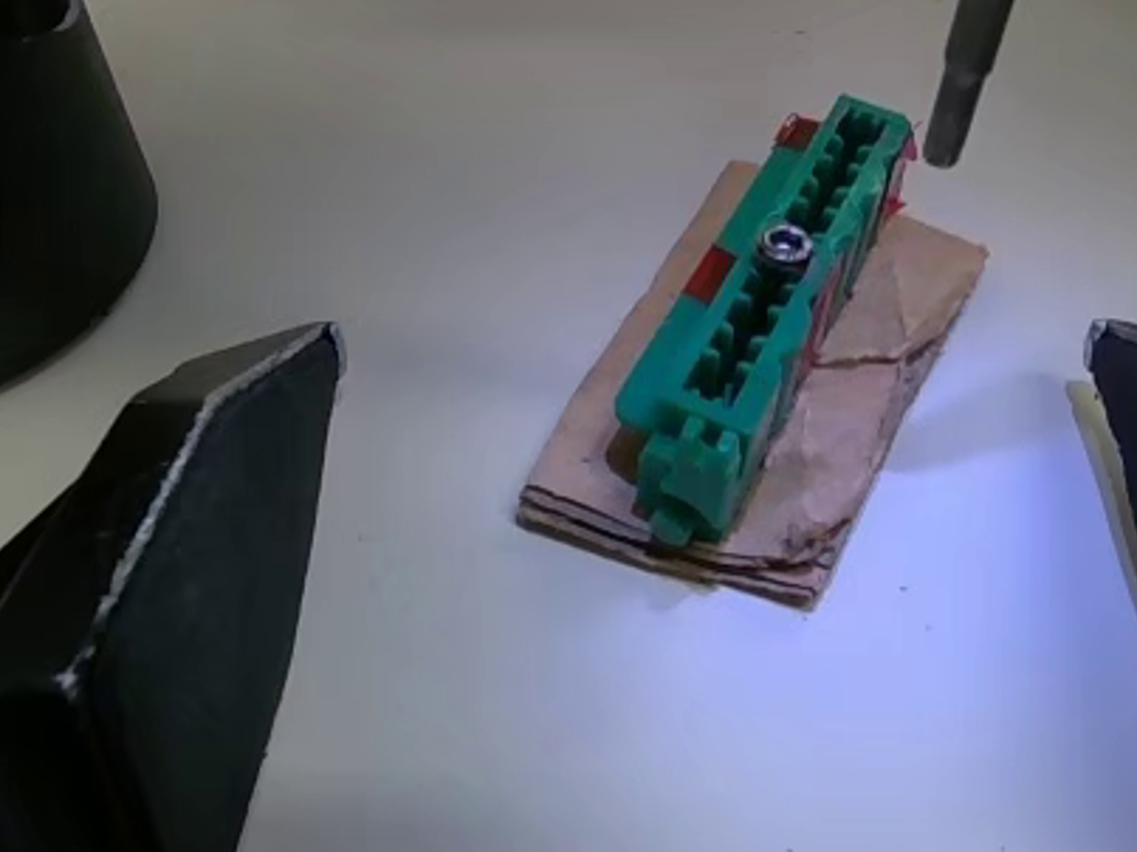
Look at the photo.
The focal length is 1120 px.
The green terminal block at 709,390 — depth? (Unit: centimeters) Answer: Close to 9.6 centimeters.
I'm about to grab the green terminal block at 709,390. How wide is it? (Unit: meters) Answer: Looks like 0.013 meters.
